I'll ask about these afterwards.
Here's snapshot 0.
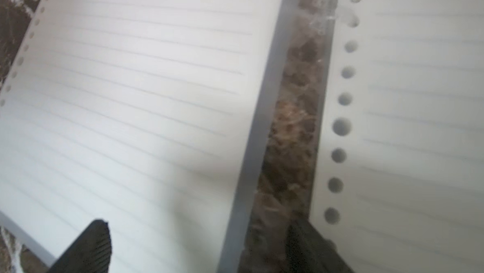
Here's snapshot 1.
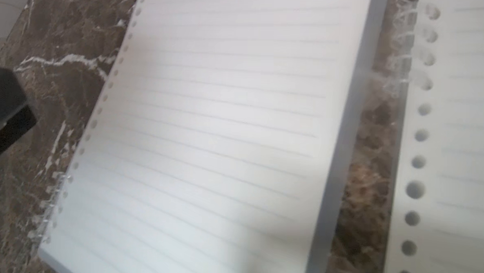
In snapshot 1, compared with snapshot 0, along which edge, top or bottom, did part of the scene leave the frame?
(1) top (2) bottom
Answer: (2) bottom
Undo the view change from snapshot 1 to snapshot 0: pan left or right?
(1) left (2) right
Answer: (1) left
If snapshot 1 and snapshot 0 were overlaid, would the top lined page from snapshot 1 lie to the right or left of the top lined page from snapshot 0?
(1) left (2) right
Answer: (2) right
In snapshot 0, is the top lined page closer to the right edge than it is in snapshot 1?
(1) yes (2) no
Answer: (2) no
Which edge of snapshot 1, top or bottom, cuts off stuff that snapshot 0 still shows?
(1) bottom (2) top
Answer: (1) bottom
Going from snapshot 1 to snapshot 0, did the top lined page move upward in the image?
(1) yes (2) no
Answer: (1) yes
